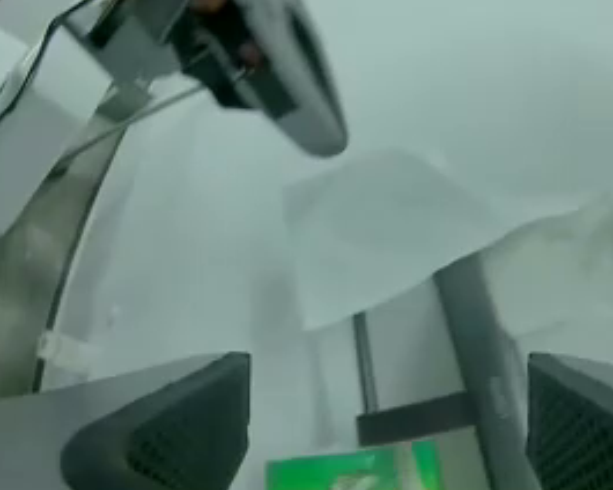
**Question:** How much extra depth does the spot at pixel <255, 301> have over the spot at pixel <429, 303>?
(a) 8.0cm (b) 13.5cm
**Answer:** (b) 13.5cm

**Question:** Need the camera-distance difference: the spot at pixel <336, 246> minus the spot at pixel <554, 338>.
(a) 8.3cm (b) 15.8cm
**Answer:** (b) 15.8cm

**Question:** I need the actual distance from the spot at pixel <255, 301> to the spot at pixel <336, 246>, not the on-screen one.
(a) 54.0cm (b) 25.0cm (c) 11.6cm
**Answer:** (c) 11.6cm

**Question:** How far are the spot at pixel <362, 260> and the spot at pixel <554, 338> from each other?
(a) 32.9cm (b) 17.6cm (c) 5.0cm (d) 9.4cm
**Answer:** (b) 17.6cm

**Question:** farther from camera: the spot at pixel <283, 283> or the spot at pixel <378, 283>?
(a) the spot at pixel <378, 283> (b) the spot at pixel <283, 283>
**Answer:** (b) the spot at pixel <283, 283>

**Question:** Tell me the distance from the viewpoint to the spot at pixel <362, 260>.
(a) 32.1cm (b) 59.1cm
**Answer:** (a) 32.1cm

